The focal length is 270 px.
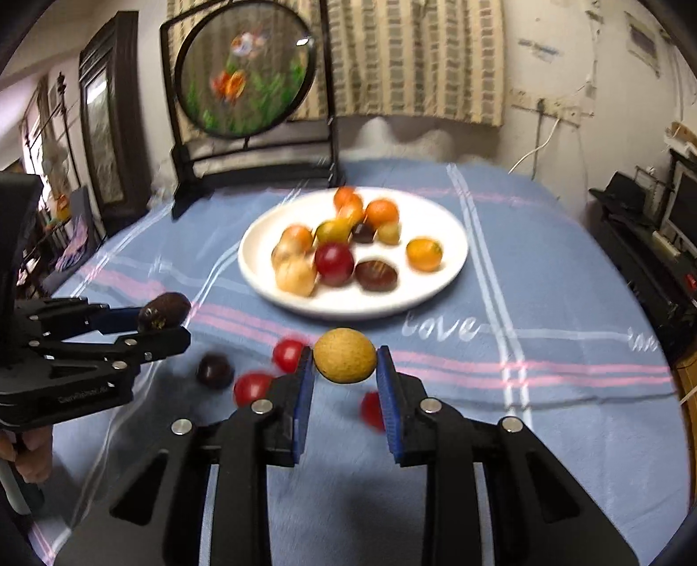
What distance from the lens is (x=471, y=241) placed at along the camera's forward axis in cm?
31.3

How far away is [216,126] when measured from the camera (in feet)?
1.399

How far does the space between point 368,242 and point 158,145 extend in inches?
62.98

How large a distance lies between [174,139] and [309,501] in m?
0.639

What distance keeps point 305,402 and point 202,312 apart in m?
0.216

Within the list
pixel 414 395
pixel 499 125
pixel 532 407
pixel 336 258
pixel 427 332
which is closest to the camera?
pixel 414 395

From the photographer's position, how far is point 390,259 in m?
0.302

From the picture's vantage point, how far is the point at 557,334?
0.622 ft

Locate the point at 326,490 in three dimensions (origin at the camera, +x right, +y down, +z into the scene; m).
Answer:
(-0.013, 0.125, 0.130)

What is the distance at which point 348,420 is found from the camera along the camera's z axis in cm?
16.7

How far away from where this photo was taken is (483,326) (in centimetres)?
21.4

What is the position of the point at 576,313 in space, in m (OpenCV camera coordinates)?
(0.229, 0.030, 0.201)

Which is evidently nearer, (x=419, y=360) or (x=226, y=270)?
(x=419, y=360)

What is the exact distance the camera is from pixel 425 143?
0.957 meters

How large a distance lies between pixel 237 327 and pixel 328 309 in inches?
3.80

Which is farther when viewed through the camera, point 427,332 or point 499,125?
point 499,125

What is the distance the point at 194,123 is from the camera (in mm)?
421

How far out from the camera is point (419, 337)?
216 mm

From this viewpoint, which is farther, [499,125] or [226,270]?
[499,125]

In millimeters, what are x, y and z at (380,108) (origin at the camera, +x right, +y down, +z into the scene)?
(121, -659, 874)

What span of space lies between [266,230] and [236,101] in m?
0.295

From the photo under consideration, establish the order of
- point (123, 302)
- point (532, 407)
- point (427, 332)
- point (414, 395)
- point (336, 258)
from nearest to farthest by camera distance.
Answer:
1. point (414, 395)
2. point (532, 407)
3. point (427, 332)
4. point (336, 258)
5. point (123, 302)

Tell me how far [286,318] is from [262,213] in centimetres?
25.3
